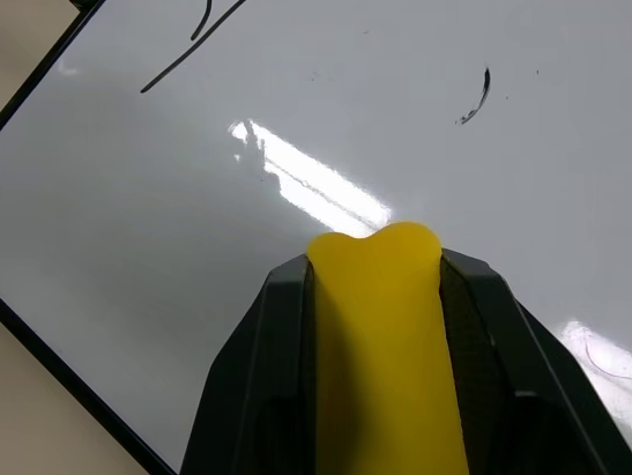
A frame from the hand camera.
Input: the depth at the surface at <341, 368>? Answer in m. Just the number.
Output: 0.089
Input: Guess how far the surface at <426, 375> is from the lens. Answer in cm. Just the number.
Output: 8.5
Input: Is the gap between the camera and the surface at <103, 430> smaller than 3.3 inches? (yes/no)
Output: no
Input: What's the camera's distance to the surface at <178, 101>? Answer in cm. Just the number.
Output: 15.6
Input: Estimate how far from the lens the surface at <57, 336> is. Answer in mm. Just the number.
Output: 150
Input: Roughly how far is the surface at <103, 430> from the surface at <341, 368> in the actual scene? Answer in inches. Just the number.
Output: 3.7
